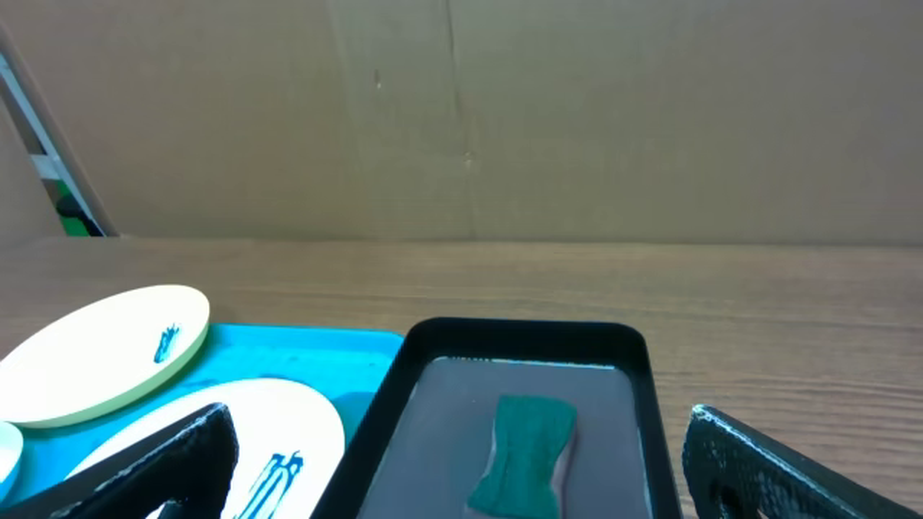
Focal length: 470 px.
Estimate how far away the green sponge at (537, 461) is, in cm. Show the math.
Actual size: about 4.5 cm
Opposite edges: (491, 454), (565, 466)
Size in pixels = sqrt((565 - 491)^2 + (466 - 454)^2) = 75 px
Depth = focal length * actual size / size in pixels = 470 * 4.5 / 75 = 28.2 cm
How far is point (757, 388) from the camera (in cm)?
34.4
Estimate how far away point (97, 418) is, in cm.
38.6
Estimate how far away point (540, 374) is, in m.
0.379
